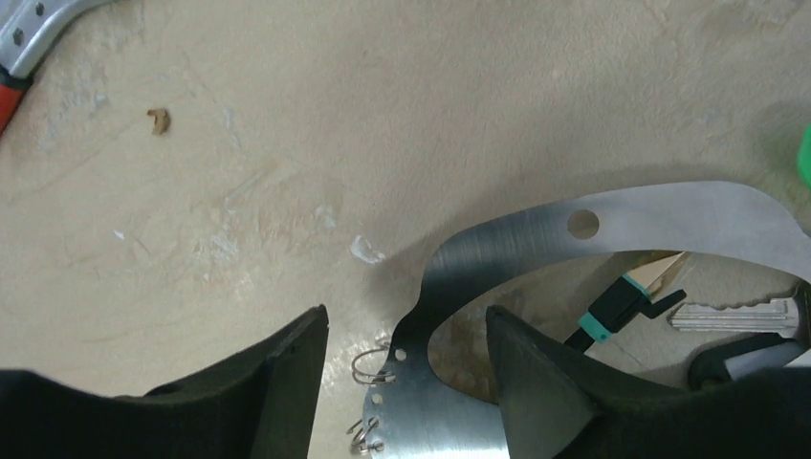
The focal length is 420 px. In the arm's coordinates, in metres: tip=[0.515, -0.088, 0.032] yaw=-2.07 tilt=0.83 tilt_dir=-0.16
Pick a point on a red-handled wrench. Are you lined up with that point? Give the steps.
Red-handled wrench: at (37, 37)
Going straight down, the gripper lands at: (415, 304)
Offset right in the picture ~ -0.196 m
Offset up in the picture ~ 0.122 m
Picture right, in the arm's axes = (cos(yaw), sin(yaw)) = (cos(-2.07), sin(-2.07)) = (-0.479, -0.878)
Picture up, in the arm's axes = (-sin(yaw), cos(yaw)) = (0.878, -0.479)
Move = offset right * picture right + offset up * picture up = -0.196 * (-0.479, -0.878) + 0.122 * (0.878, -0.479) = (0.201, 0.114) m
Target = tip + move = (0.515, -0.088) + (0.201, 0.114) = (0.716, 0.026) m
Distance to move = sqrt(0.201**2 + 0.114**2) = 0.231 m
Lined up (within 0.02 m)? 0.231 >= 0.02, so no
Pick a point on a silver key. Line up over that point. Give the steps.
Silver key: at (764, 317)
Going straight down, the gripper lands at: (415, 304)
Offset right in the picture ~ 0.111 m
Offset up in the picture ~ 0.001 m
Picture right, in the arm's axes = (cos(yaw), sin(yaw)) = (cos(-2.07), sin(-2.07)) = (-0.479, -0.878)
Picture up, in the arm's axes = (-sin(yaw), cos(yaw)) = (0.878, -0.479)
Move = offset right * picture right + offset up * picture up = 0.111 * (-0.479, -0.878) + 0.001 * (0.878, -0.479) = (-0.052, -0.098) m
Target = tip + move = (0.515, -0.088) + (-0.052, -0.098) = (0.463, -0.186) m
Distance to move = sqrt((-0.052)**2 + (-0.098)**2) = 0.111 m
Lined up already (within 0.02 m)? 0.111 >= 0.02, so no
